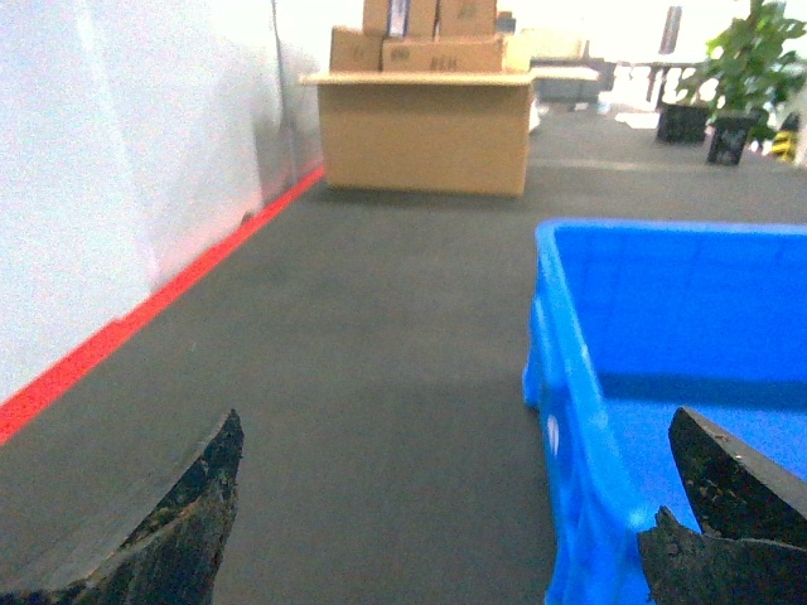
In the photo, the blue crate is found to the right of the gripper.
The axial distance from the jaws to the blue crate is 33.7 centimetres.
